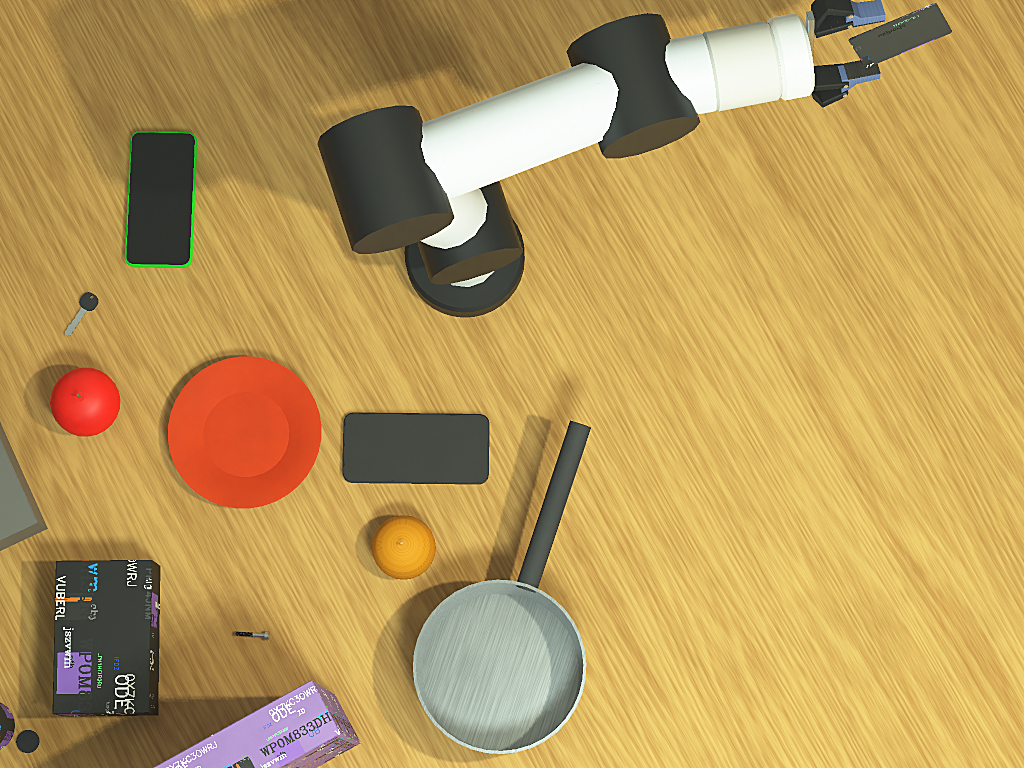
Let me know the depth of the key near (85, 307). Roughly is fine. Reply in plain English. I'd say 2.6 m.
The pot near (507, 644) — depth? Roughly is fine. Reply in plain English. About 2.5 m.
What distance is the point at (229, 477) from the camera at? Roughly is fine. Reply in plain English. Around 2.6 m.
Depth reading at the plate near (244, 432)? Roughly is fine. Reply in plain English. The plate near (244, 432) sits about 2.6 m away.
Tell me the distance between the camera and the box near (106, 638). Roughly is fine. Reply in plain English. Maybe 2.5 m.
Is the point at (494, 272) nearer the camera than the point at (396, 138) is? Yes or no? no
How far off is the point at (178, 465) from whoever took this picture? Roughly is fine. Reply in plain English. Estimated at 2.6 m.
Quick one: depth of the point at (392, 537)? Roughly is fine. Reply in plain English. Roughly 2.5 m.
